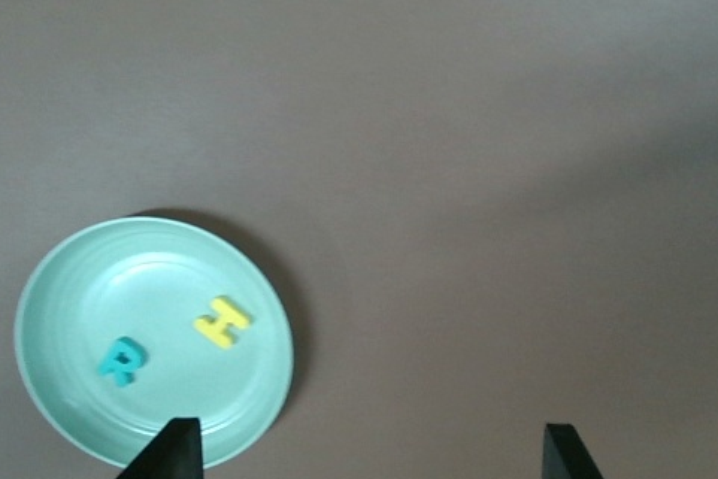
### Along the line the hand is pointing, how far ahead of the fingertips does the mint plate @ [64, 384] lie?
0.268 m

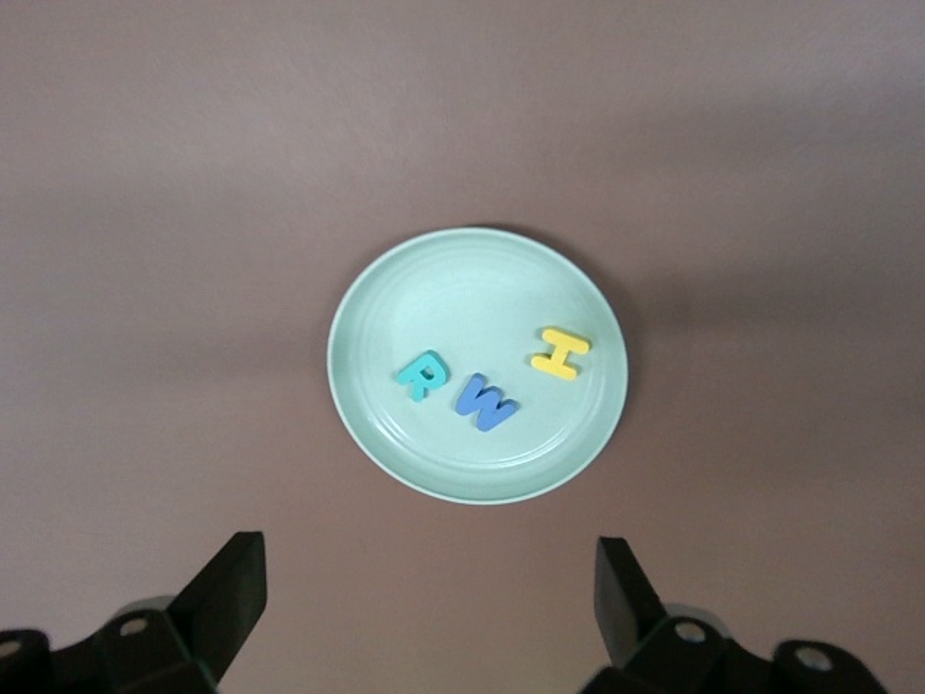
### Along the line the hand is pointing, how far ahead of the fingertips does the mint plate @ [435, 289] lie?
0.221 m

